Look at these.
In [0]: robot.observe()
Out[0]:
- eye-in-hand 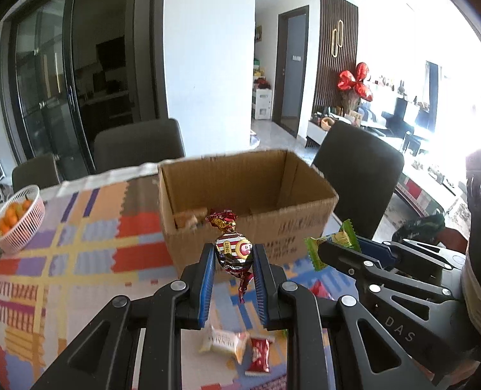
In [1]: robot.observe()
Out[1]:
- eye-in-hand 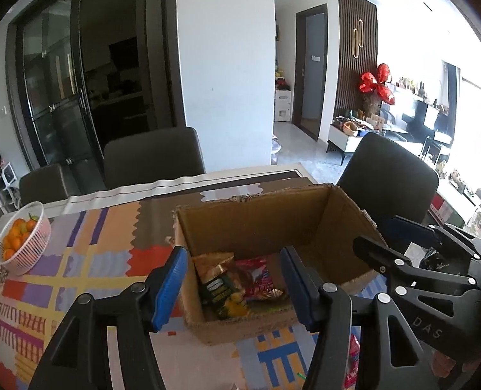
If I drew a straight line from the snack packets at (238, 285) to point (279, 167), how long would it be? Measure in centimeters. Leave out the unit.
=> 43.0
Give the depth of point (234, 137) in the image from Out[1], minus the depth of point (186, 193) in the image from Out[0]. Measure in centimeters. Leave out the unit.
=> 98.8
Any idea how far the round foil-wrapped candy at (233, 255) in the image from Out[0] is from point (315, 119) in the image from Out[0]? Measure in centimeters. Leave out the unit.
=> 250.3
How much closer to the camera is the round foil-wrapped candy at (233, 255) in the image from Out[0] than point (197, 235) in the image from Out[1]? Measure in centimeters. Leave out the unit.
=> 15.4
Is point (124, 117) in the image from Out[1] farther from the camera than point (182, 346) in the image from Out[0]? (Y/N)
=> Y
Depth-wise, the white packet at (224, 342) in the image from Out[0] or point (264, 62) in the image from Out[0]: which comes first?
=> white packet at (224, 342) in the image from Out[0]
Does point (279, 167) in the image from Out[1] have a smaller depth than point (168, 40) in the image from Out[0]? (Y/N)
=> Y
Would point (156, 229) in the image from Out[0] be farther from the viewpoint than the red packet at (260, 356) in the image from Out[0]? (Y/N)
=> Y
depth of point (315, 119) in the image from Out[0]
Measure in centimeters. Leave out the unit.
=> 221.3
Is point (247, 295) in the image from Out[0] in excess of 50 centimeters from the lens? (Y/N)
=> N
